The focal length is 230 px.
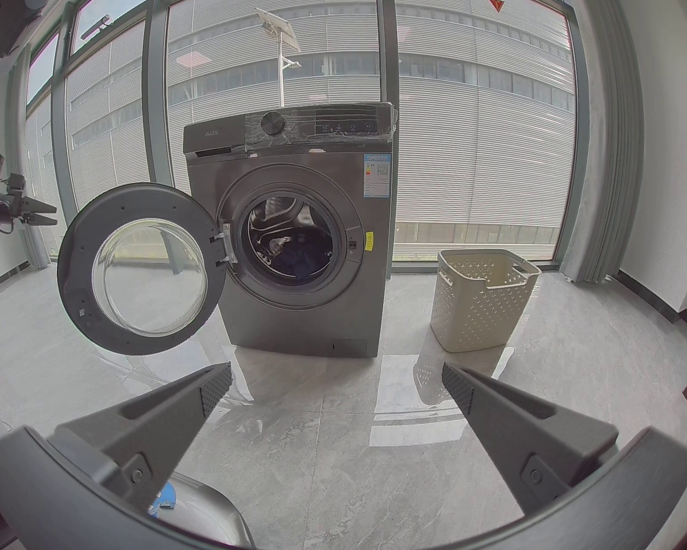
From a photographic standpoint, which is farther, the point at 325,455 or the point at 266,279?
the point at 266,279

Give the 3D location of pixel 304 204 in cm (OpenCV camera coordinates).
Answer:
(-11.0, -19.9, 61.3)

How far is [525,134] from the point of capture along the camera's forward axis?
101.6 cm

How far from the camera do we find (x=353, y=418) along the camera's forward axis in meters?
0.637

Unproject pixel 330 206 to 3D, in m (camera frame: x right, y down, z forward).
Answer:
(-0.033, -0.179, 0.577)

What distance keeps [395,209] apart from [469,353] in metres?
0.788

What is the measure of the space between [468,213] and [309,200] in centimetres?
115.9

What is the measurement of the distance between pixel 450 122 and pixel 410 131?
0.799ft

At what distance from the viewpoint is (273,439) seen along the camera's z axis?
56.2 centimetres

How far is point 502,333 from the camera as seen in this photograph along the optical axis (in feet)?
2.667

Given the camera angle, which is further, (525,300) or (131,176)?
(131,176)

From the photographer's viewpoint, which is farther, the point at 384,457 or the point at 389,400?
the point at 389,400

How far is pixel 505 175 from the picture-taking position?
115.9 cm

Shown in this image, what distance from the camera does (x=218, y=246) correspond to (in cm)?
59.6

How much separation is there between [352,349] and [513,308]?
62.7 centimetres

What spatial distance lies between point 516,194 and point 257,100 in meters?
1.703

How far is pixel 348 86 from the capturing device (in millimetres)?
986

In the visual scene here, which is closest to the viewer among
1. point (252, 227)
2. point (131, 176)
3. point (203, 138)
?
point (203, 138)

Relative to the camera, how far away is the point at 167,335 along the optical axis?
0.514 metres

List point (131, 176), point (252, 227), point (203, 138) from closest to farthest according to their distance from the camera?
point (203, 138) → point (252, 227) → point (131, 176)

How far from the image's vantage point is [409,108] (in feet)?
3.277

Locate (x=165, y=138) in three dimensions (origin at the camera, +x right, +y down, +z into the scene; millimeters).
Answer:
(-1176, -880, 1071)

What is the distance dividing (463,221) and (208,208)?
4.546ft
